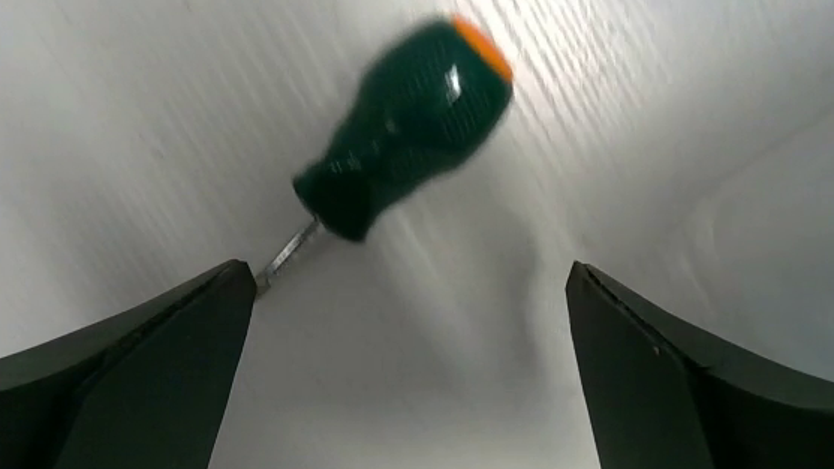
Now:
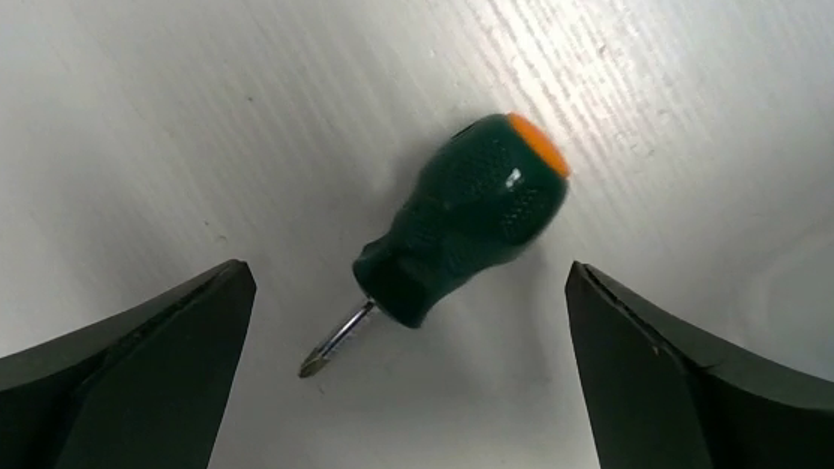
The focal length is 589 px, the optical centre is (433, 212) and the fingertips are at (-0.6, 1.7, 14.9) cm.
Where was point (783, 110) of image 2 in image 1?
[735, 31]
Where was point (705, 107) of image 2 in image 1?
[658, 25]
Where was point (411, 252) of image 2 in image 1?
[352, 165]
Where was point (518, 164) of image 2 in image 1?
[461, 65]
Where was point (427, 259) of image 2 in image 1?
[369, 171]
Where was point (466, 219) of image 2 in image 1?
[408, 126]
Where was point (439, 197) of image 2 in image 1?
[380, 104]
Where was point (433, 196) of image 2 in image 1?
[374, 104]
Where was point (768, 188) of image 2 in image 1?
[719, 111]
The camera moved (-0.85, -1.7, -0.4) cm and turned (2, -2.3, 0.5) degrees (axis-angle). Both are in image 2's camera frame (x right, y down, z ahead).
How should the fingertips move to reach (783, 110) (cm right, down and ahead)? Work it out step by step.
Match in image 1: (735, 31)
Lens distortion: small
Corrected for the turn = (735, 31) rotated by (-2, 2.3, -0.5) degrees = (761, 47)
Parallax in y = 47 − 110 = -63 px
Pixels from centre = 47 − 212 = -165 px
Depth = (focal length × move down − pixels from centre × move ahead) / parallax = (589 × (-1.7) − (-165) × (-0.4)) / (-63) = (-1001.3 − 66) / (-63) = -1067.3 / (-63) = 16.9 cm
Right of the camera ≈ 10.2 cm
Down from the camera ≈ -3.0 cm
Offset = (right, down, depth) − fingertips = (10.2, -3.0, 16.9) − (-0.6, 1.7, 14.9) = (10.8, -4.7, 2.0) cm
Would closing now pinch that exact spot? no
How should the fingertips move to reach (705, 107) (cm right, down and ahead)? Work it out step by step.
Match in image 1: (658, 25)
Lens distortion: small
Corrected for the turn = (658, 25) rotated by (-2, 2.3, -0.5) degrees = (681, 43)
Parallax in y = 43 − 107 = -64 px
Pixels from centre = 43 − 212 = -169 px
Depth = (focal length × move down − pixels from centre × move ahead) / parallax = (589 × (-1.7) − (-169) × (-0.4)) / (-64) = (-1001.3 − 67.6) / (-64) = -1068.9 / (-64) = 16.7 cm
Right of the camera = (x − centre x) × depth / focal length = (705 − 433) × 16.7 / 589 = 7.7 cm
Down from the camera = (y − centre y) × depth / focal length = (107 − 212) × 16.7 / 589 = -3.0 cm
Offset = (right, down, depth) − fingertips = (7.7, -3.0, 16.7) − (-0.6, 1.7, 14.9) = (8.3, -4.7, 1.8) cm
Would closing now pinch that exact spot? no
